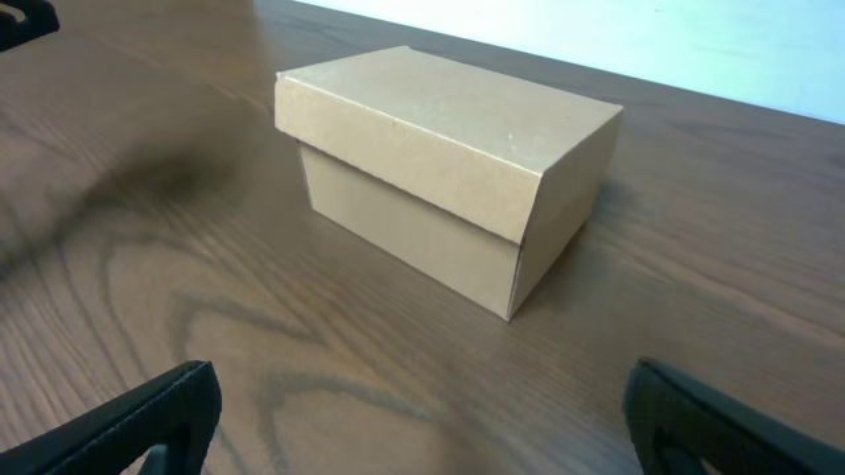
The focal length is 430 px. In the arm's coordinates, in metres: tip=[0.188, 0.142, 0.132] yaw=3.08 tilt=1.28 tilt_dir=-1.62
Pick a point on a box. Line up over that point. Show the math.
Box: at (456, 153)
Where the gripper would land: below the picture
Gap right in the picture ~ 0.017 m
Gap up in the picture ~ 0.147 m
Picture right, in the arm's axes = (cos(yaw), sin(yaw)) = (cos(3.08), sin(3.08)) = (-0.998, 0.062)
Picture up, in the arm's axes = (-sin(yaw), cos(yaw)) = (-0.062, -0.998)
Move = gap right * picture right + gap up * picture up = 0.017 * (-0.998, 0.062) + 0.147 * (-0.062, -0.998) = (-0.026, -0.146) m
Goal = tip + move = (0.188, 0.142) + (-0.026, -0.146) = (0.162, -0.004) m
Length of the move = sqrt((-0.026)**2 + (-0.146)**2) = 0.148 m
Lined up before the move (within 0.02 m)? 0.148 >= 0.02, so no
